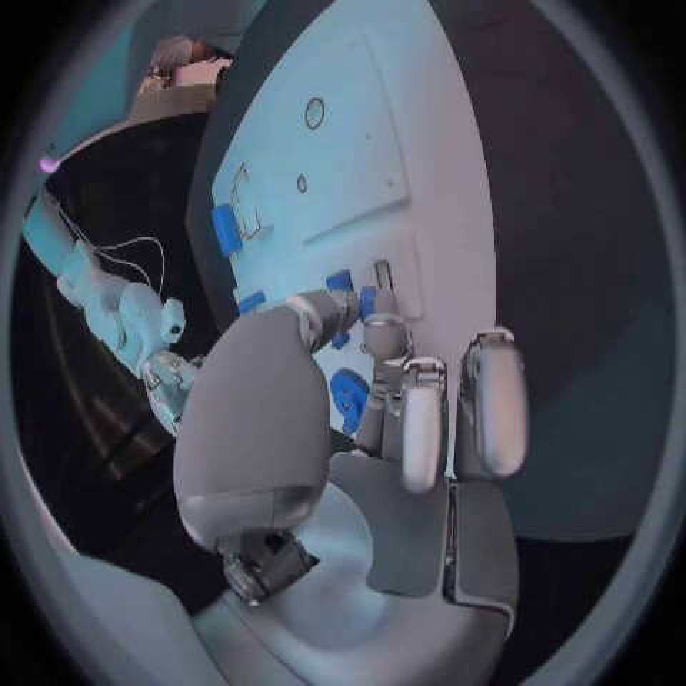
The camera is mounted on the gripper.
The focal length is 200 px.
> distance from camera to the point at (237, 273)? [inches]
11.9 inches
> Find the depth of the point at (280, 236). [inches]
7.7 inches
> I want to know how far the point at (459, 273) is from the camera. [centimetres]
10.9 centimetres
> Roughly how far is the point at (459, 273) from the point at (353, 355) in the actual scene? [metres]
0.122 metres
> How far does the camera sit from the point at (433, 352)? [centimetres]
14.3 centimetres
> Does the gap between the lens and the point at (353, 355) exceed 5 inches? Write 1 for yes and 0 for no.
1
